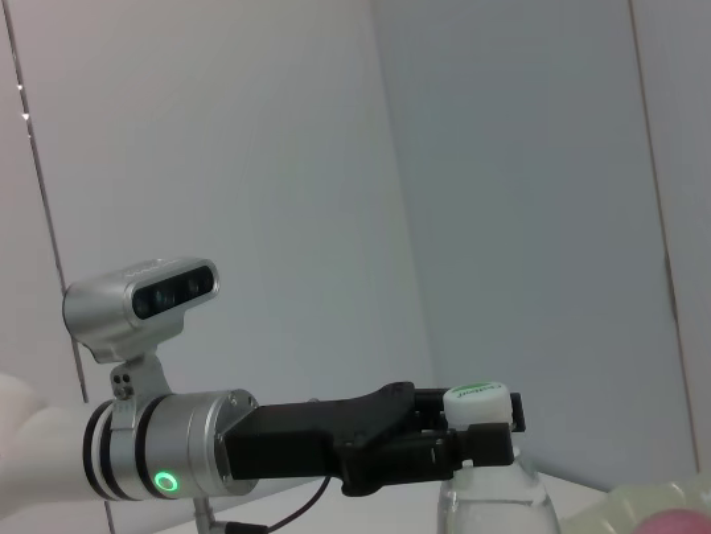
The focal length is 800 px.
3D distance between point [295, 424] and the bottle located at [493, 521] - 11.0 cm
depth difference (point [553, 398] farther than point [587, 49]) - 12.0 cm
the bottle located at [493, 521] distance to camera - 37.6 cm
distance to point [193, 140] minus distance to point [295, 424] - 42.6 cm
